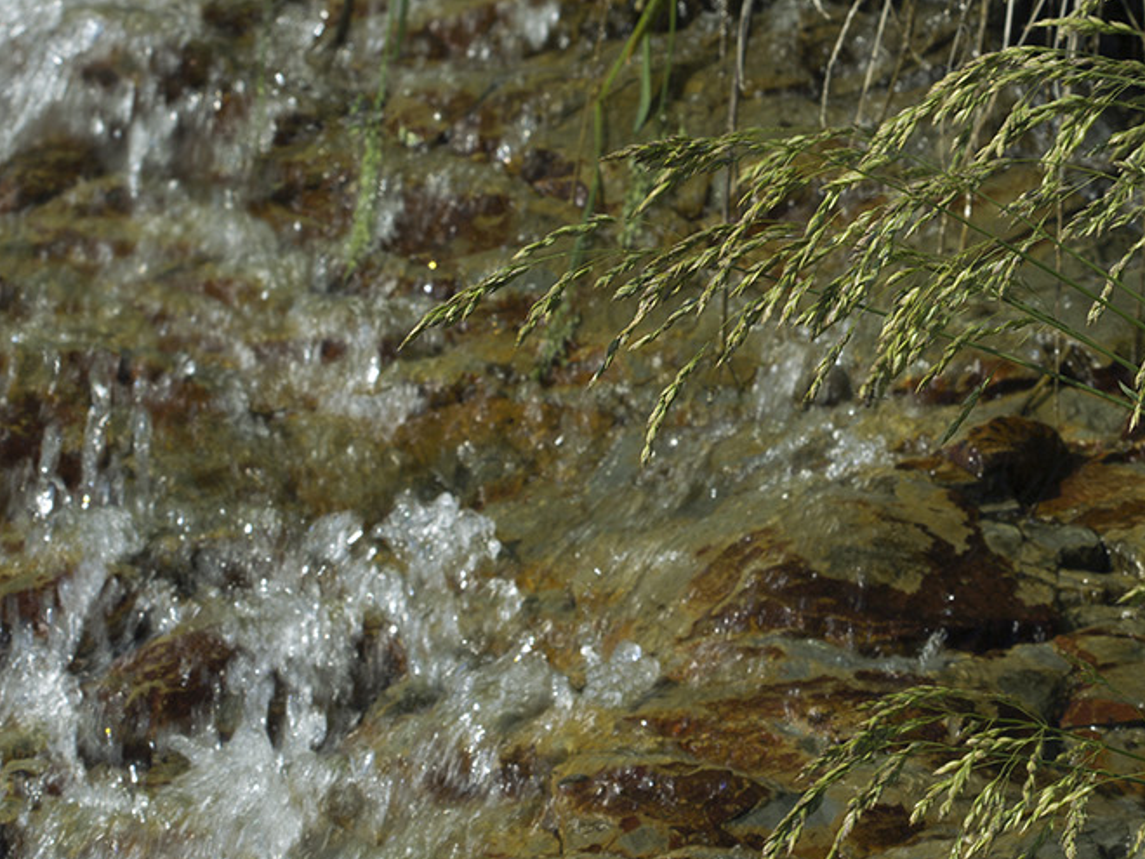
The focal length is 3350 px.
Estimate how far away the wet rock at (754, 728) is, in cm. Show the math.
Opposite edges: (639, 709), (908, 685)
Actual size ≈ 37.3 cm
Size in the image = √((908 − 639)² + (709 − 685)²) = 270 px
Distance = focal length × actual size ÷ size in the image = 3350 × 37.3 ÷ 270 = 462.8 cm
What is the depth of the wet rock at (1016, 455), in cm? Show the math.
Opposite edges: (941, 457), (1075, 457)
Actual size ≈ 23.1 cm
Size in the image = 1075 − 941 = 134 px
Distance = focal length × actual size ÷ size in the image = 3350 × 23.1 ÷ 134 = 577.5 cm
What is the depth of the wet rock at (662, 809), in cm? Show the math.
Opposite edges: (551, 790), (770, 796)
Actual size ≈ 28.2 cm
Size in the image = √((770 − 551)² + (796 − 790)²) = 219 px
Distance = focal length × actual size ÷ size in the image = 3350 × 28.2 ÷ 219 = 431.4 cm
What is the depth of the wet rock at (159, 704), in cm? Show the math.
Opposite edges: (88, 761), (226, 641)
Actual size ≈ 28.7 cm
Size in the image = √((226 − 88)² + (761 − 641)²) = 183 px
Distance = focal length × actual size ÷ size in the image = 3350 × 28.7 ÷ 183 = 525.4 cm
